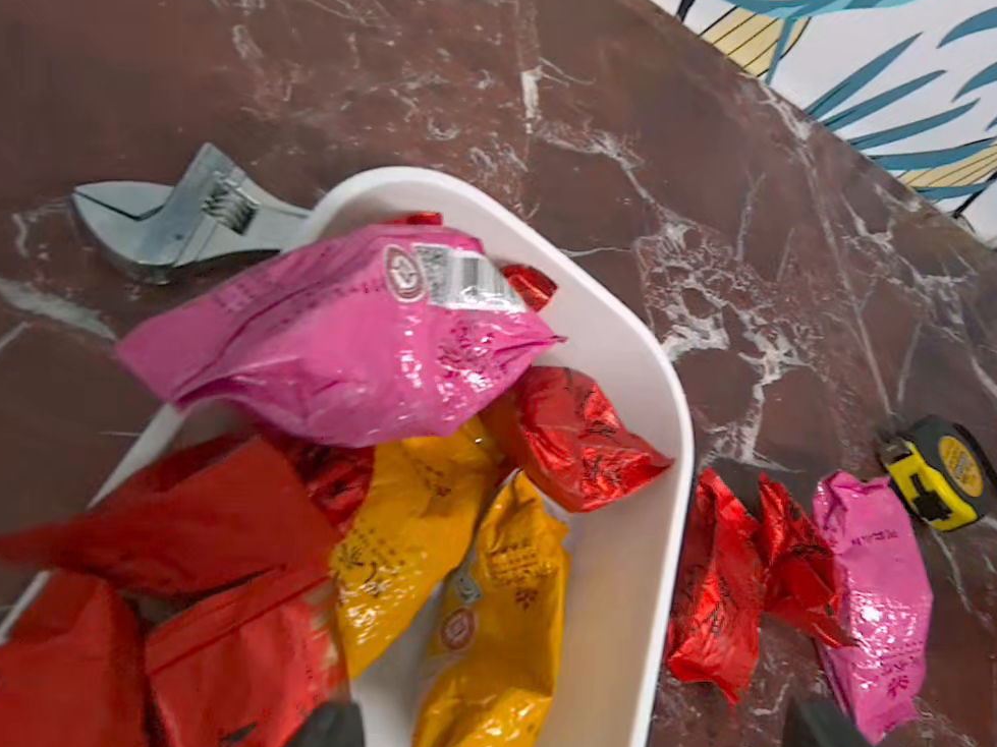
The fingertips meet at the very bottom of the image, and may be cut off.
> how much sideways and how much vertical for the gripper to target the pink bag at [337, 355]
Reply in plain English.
In its own frame, the gripper should go toward the pink bag at [337, 355] by 0.053 m left and 0.015 m up.
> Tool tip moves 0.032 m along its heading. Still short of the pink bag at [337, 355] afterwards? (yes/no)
yes
